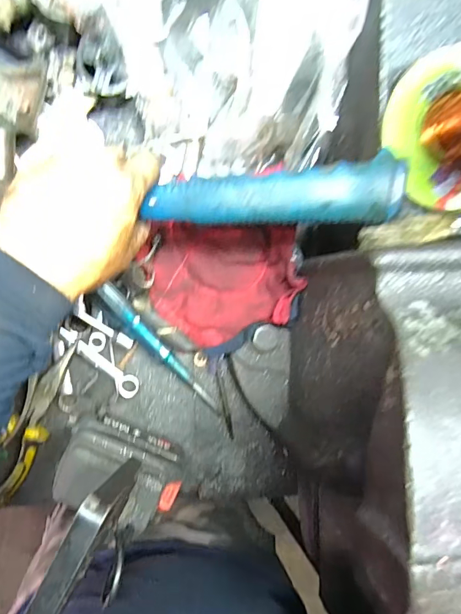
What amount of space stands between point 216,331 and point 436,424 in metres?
0.224

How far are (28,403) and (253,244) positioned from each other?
263mm

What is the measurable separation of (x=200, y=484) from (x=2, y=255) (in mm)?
325

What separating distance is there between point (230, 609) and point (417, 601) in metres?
0.180

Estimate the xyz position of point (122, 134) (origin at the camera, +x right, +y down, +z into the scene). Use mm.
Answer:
(-111, -162, 407)

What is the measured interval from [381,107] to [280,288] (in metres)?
0.151

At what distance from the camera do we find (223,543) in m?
0.481

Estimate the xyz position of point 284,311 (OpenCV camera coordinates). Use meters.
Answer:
(0.040, 0.008, 0.380)

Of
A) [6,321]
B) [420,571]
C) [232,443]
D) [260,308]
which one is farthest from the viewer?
[232,443]

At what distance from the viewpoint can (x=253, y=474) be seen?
17.71 inches

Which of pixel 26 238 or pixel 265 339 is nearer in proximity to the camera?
pixel 26 238

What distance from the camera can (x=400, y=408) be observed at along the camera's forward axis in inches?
8.65

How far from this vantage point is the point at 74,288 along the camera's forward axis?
0.840ft

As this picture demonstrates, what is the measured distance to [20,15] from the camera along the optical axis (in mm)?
348

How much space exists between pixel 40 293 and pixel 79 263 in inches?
1.27

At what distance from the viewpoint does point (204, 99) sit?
1.296 ft

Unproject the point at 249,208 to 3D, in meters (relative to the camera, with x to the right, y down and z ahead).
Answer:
(0.007, -0.064, 0.299)

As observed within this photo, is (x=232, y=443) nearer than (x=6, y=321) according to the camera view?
No

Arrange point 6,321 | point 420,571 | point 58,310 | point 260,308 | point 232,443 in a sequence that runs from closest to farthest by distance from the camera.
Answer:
point 420,571
point 6,321
point 58,310
point 260,308
point 232,443

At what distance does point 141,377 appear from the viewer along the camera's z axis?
42.1 centimetres

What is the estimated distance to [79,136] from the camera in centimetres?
37.7

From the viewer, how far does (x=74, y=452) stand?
0.324 meters

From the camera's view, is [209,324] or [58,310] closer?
[58,310]
